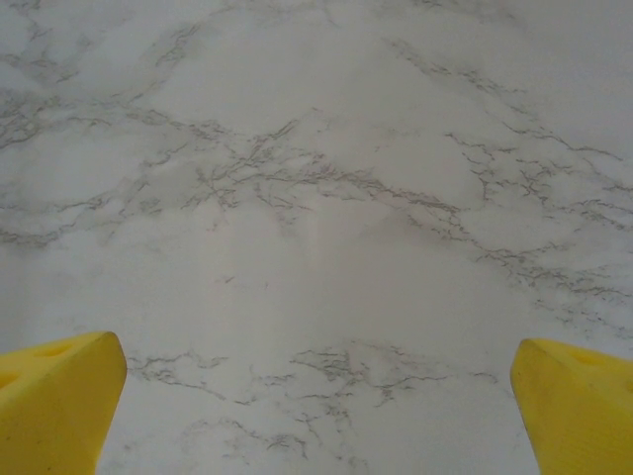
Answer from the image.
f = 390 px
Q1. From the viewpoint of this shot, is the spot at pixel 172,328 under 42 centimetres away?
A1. Yes

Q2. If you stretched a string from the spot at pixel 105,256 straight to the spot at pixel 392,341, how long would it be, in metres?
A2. 0.198 metres

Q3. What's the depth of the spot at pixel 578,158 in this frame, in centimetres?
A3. 26.5 centimetres

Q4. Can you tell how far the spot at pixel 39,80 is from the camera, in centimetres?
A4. 27.4 centimetres

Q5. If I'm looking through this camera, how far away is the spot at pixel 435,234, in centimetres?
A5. 25.9 centimetres

